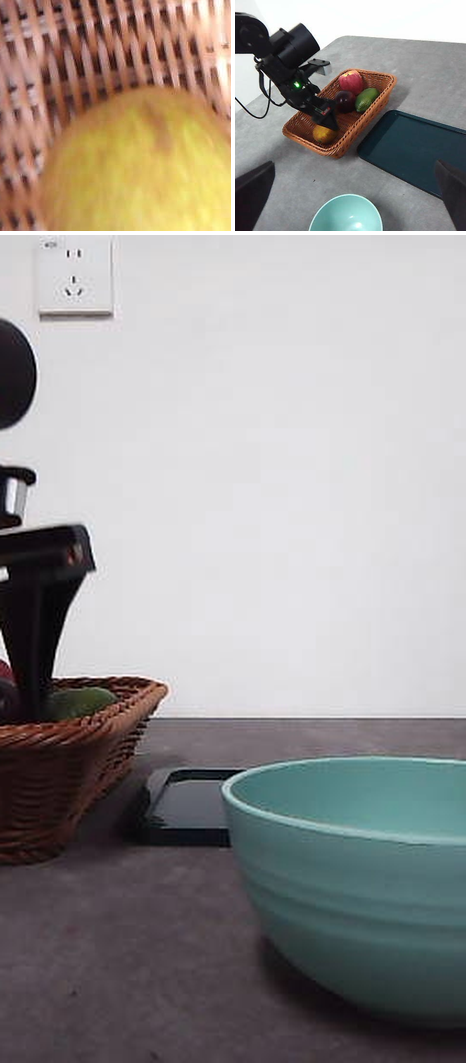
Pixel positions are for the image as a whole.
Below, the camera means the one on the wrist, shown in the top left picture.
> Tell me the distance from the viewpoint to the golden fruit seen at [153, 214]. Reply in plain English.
The camera sees the golden fruit seen at [153, 214] at a depth of 12.0 cm.
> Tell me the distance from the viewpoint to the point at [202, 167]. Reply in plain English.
The camera sees the point at [202, 167] at a depth of 12.1 cm.
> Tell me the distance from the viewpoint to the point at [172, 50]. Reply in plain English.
The camera sees the point at [172, 50] at a depth of 16.1 cm.
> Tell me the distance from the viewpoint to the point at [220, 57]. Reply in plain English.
The camera sees the point at [220, 57] at a depth of 16.1 cm.
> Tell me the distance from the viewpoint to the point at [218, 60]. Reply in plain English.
The camera sees the point at [218, 60] at a depth of 16.2 cm.
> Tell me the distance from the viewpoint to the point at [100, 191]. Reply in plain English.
The camera sees the point at [100, 191] at a depth of 12.1 cm.
